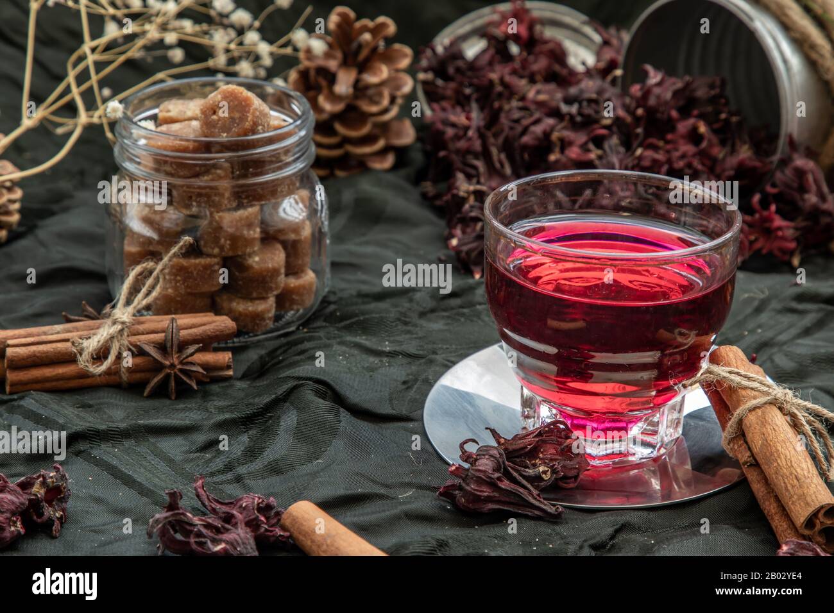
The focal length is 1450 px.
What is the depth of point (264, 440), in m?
0.49
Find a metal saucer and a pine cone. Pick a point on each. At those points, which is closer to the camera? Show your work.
Metal saucer: pixel (598, 487), depth ≈ 45.3 cm
Pine cone: pixel (355, 93), depth ≈ 74.2 cm
Depths: 45.3 < 74.2
Answer: metal saucer
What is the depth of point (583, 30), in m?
0.81
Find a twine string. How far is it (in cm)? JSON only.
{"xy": [125, 316], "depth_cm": 52.7}
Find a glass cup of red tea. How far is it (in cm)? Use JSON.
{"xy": [609, 300], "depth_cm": 44.0}
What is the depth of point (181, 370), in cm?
52.6
